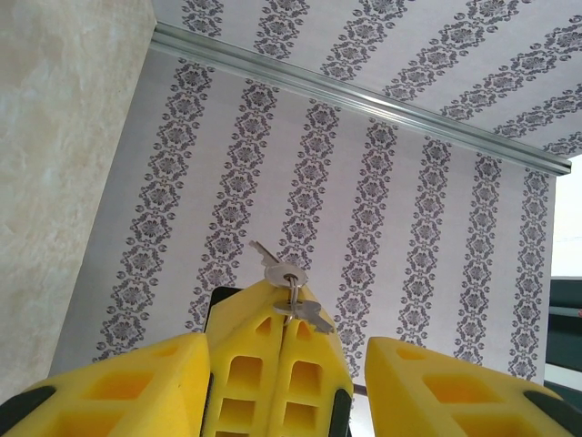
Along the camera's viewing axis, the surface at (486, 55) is 57.8 centimetres out.
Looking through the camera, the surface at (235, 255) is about 66.4 centimetres away.
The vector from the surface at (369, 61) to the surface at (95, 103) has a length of 46.6 centimetres.
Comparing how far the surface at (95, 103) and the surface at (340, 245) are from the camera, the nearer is the surface at (95, 103).
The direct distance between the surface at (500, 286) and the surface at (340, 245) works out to 38.7 centimetres.
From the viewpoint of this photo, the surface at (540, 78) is 60.5 centimetres away.
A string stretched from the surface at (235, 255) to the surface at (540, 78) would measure 61.3 centimetres.
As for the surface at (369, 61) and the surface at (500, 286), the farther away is the surface at (500, 286).
